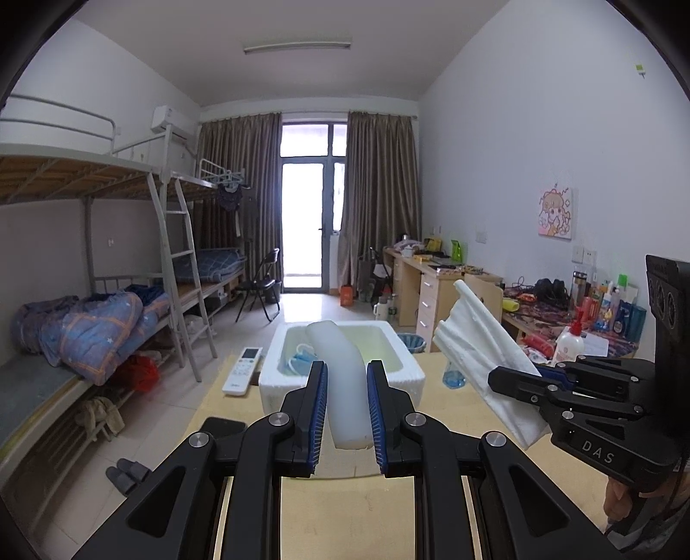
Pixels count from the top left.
Q1. Say whether pixel (x=404, y=166) sits closer to the lens than pixel (x=402, y=321) does. Answer yes or no.
A1. No.

Q2. Say the depth of pixel (x=512, y=250).
A2. 1.64 m.

Q3. Which lies at a shorter distance from the camera: pixel (x=386, y=407) or pixel (x=382, y=193)?
A3. Pixel (x=386, y=407).

Q4. Could you estimate how far pixel (x=230, y=102) is from the camera?
A4. 2.96 m.

Q5. How far does the camera sit from pixel (x=541, y=341)?
A5. 0.62 m.

Q6. Judging from the image, how far is pixel (x=230, y=102) from pixel (x=404, y=166)?
A6. 2.89 m.

